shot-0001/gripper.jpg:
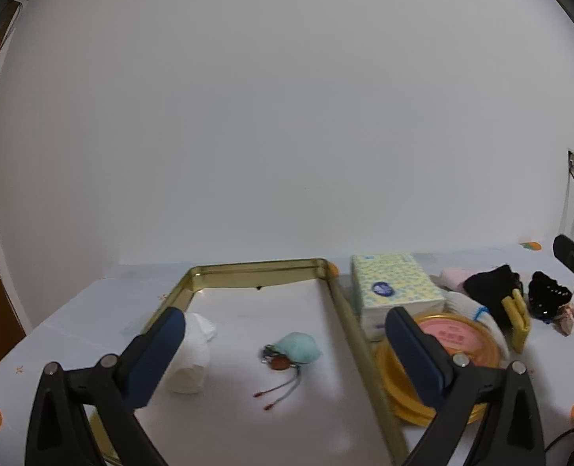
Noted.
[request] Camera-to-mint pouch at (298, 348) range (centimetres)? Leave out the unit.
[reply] 20
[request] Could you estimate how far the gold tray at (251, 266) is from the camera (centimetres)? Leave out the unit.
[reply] 35
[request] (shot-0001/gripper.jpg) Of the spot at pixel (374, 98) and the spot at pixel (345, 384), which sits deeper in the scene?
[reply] spot at pixel (374, 98)
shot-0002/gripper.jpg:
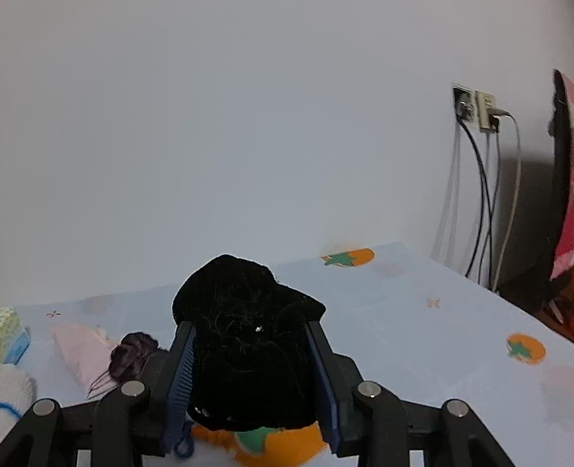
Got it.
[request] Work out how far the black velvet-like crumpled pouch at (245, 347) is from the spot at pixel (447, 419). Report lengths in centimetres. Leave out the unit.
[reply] 7
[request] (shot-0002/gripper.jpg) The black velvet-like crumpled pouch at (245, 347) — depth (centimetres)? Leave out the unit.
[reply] 10
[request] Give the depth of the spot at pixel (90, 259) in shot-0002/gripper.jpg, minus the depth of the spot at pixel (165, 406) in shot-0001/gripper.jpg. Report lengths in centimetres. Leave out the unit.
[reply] 22
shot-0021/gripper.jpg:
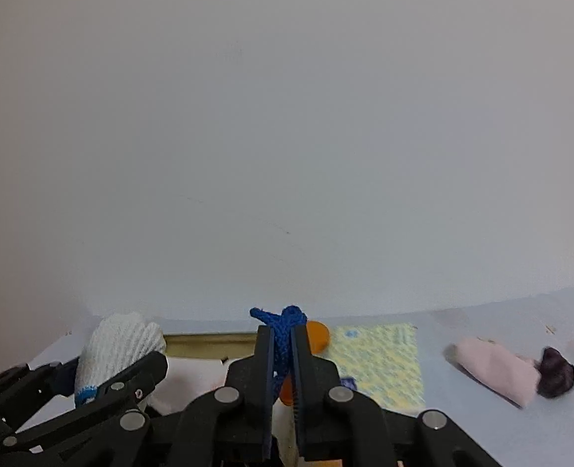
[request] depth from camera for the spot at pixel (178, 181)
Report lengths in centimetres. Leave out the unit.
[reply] 40
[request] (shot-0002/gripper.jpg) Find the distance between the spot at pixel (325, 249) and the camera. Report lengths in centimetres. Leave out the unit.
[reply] 50
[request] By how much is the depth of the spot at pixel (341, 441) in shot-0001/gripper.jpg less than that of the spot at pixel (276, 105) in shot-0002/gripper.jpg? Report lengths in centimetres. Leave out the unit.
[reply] 29
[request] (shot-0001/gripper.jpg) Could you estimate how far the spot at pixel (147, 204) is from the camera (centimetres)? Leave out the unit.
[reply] 44
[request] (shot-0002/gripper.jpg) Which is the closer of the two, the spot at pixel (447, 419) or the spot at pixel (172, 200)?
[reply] spot at pixel (447, 419)
